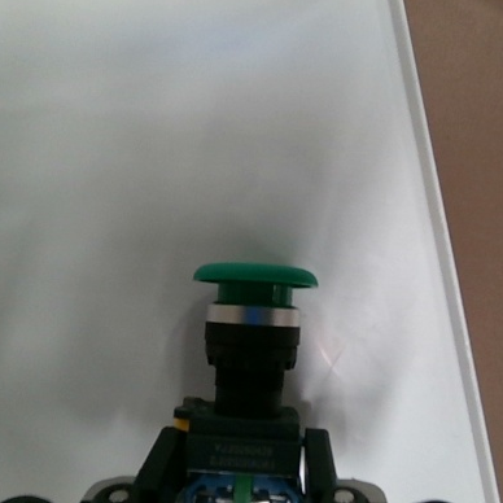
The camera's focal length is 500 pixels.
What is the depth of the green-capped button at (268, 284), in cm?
15.7
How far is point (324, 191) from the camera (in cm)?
18.3
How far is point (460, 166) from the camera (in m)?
0.197
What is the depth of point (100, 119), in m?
0.179
